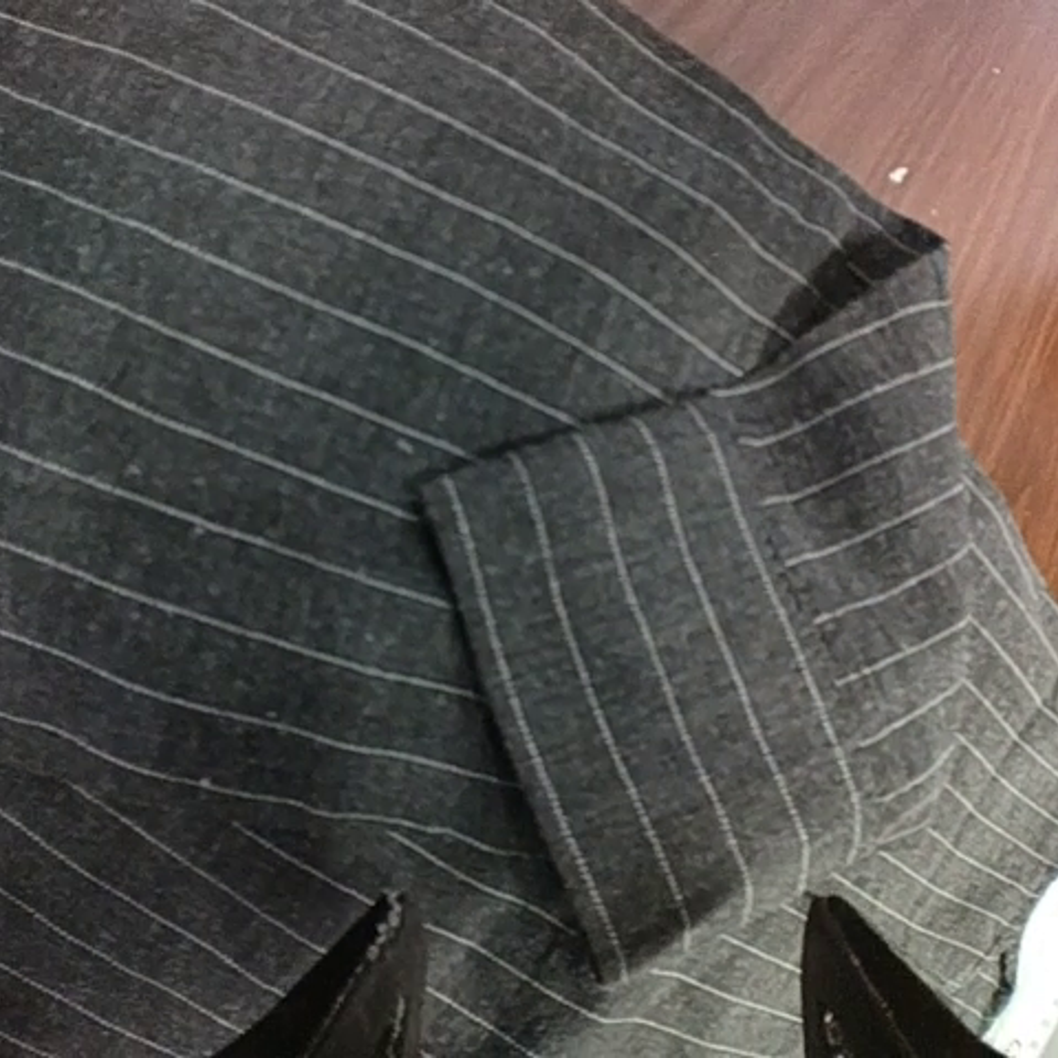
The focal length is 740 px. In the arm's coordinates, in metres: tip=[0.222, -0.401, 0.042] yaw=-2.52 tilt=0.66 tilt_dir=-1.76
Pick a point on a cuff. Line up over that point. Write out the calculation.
Cuff: pixel (653, 706)
Where the gripper would land: (573, 902)
Gap right in the image ≈ 0.016 m
Gap up in the image ≈ 0.029 m
Image right, in the arm's axes = (cos(yaw), sin(yaw)) = (cos(-2.52), sin(-2.52)) = (-0.813, -0.582)
Image up, in the arm's axes = (-sin(yaw), cos(yaw)) = (0.582, -0.813)
Move = gap right · image right + gap up · image up = 0.016 · (-0.813, -0.582) + 0.029 · (0.582, -0.813) = (0.004, -0.033) m
Target = tip + move = (0.222, -0.401) + (0.004, -0.033) = (0.226, -0.434) m
Length of the move = √(0.004² + (-0.033)²) = 0.033 m
Already lined up (within 0.02 m)? 0.033 ≥ 0.02, so no
